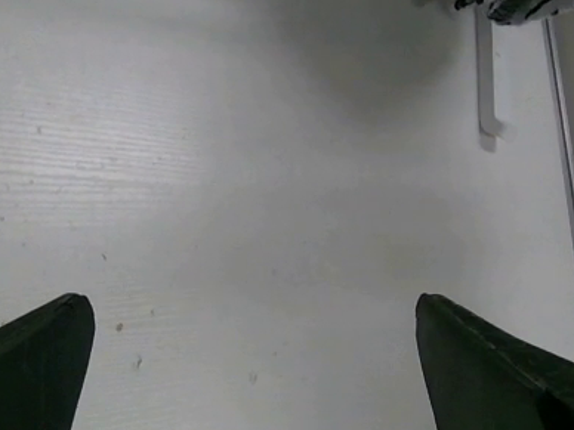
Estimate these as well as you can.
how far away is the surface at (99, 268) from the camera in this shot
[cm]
37.0 cm
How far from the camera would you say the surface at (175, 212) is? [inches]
16.1 in
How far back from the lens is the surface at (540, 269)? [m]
0.660 m
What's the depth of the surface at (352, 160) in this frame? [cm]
51.7 cm
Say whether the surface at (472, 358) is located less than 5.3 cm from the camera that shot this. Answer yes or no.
no
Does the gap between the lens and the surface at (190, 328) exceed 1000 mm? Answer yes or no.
no
